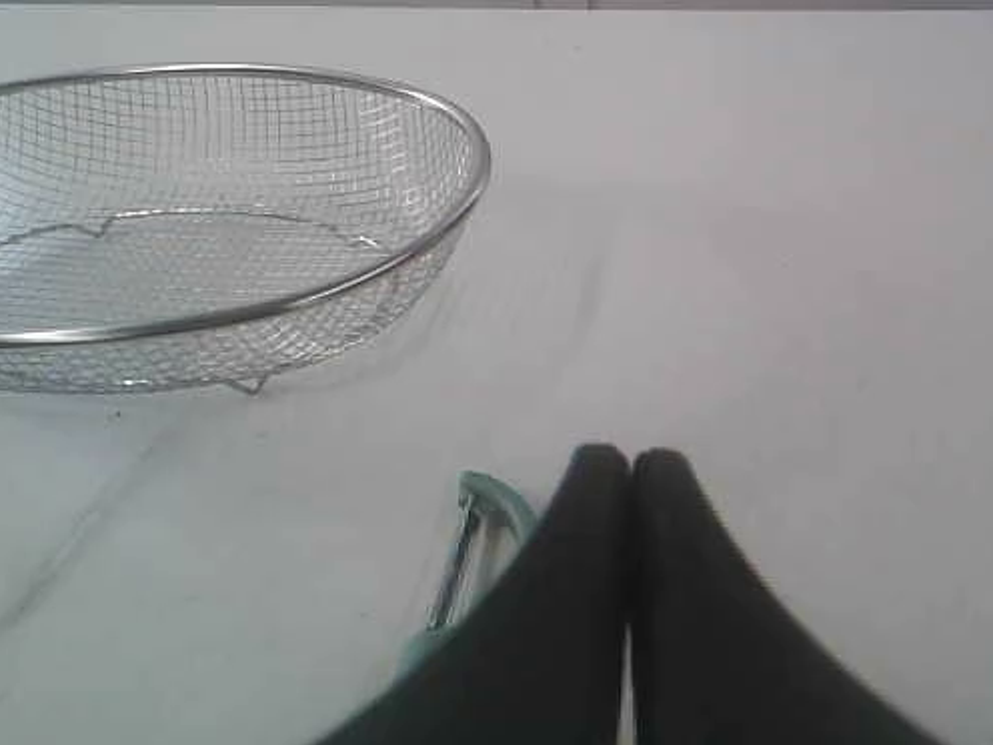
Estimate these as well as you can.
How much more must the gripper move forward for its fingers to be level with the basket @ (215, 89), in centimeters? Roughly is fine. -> About 39 cm, forward only.
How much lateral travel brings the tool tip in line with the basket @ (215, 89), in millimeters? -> That's 200 mm left.
